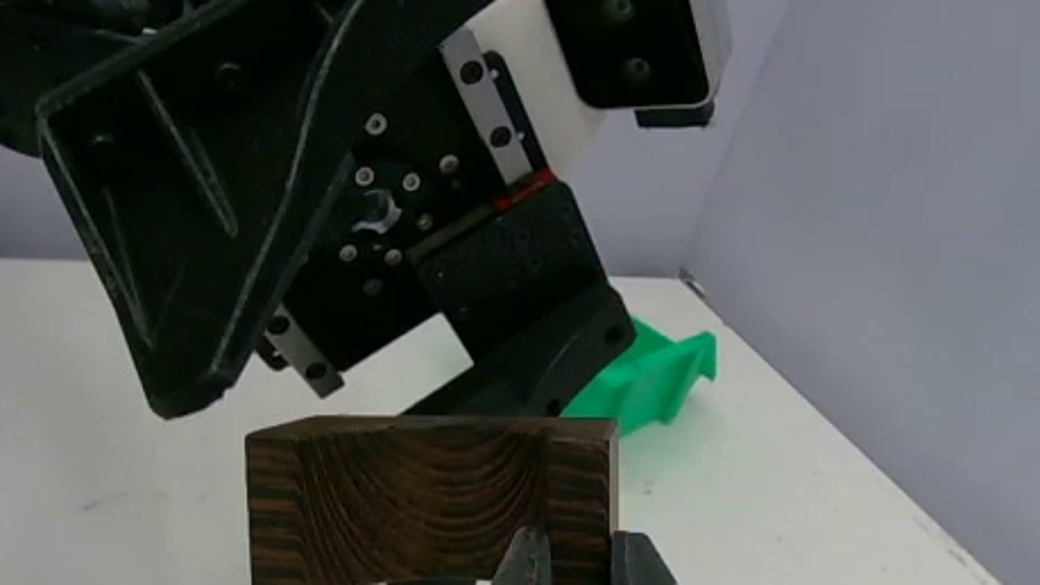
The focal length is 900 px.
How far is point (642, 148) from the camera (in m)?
0.88
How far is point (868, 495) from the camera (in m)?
0.70
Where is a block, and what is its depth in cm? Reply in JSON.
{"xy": [429, 513], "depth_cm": 15.5}
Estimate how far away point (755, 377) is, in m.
0.82
